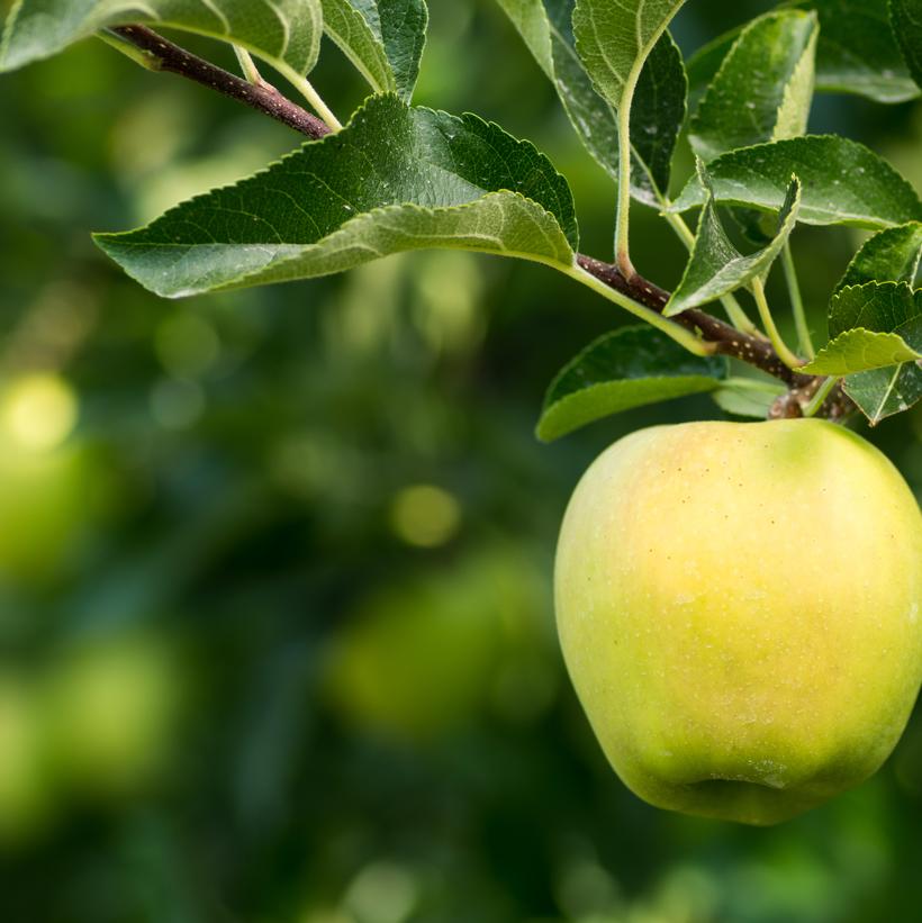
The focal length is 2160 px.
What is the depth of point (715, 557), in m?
0.444
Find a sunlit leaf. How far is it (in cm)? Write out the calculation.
Pixel: (360, 207)
Edge pixels: (104, 247), (556, 173)
Size in pixels = √((556 − 104)² + (247 − 173)²) = 458 px
Physical size ≈ 8.8 cm
Distance = focal length × physical size ÷ size in pixels = 2160 × 8.8 ÷ 458 = 41.5 cm
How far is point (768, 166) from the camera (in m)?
0.453
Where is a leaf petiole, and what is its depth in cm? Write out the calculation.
Pixel: (725, 299)
Edge pixels: (661, 201), (752, 335)
Size in pixels = √((752 − 661)² + (335 − 201)²) = 162 px
Physical size ≈ 3.6 cm
Distance = focal length × physical size ÷ size in pixels = 2160 × 3.6 ÷ 162 = 48.0 cm
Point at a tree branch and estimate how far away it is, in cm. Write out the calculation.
Pixel: (593, 267)
Edge pixels: (109, 30), (851, 407)
Size in pixels = √((851 − 109)² + (407 − 30)²) = 832 px
Physical size ≈ 17.3 cm
Distance = focal length × physical size ÷ size in pixels = 2160 × 17.3 ÷ 832 = 44.9 cm
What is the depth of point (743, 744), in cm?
45.1
